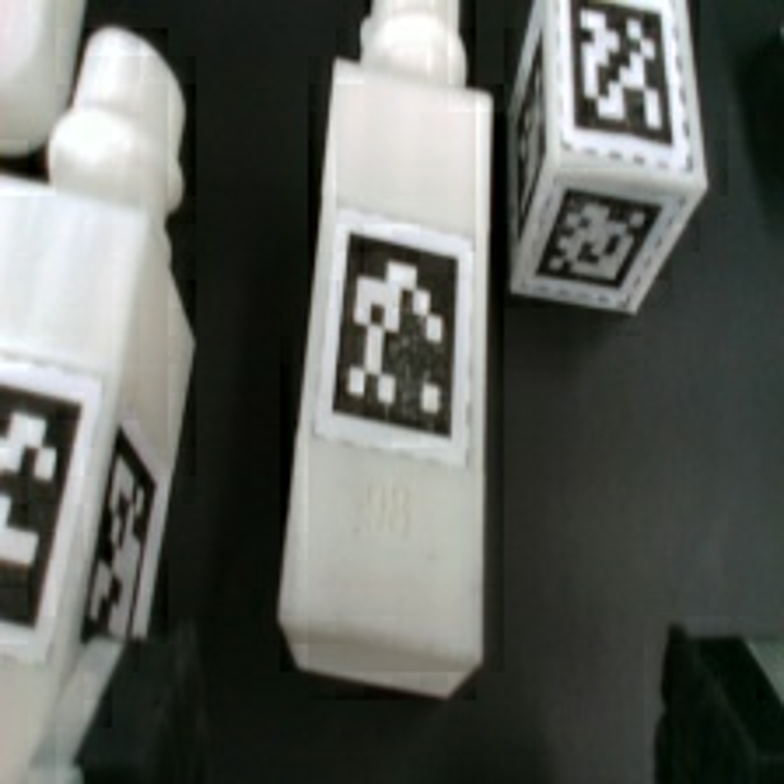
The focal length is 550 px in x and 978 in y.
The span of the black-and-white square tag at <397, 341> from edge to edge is 24 millimeters.
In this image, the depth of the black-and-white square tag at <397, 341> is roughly 94 millimeters.
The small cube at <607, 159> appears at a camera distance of 107 millimeters.
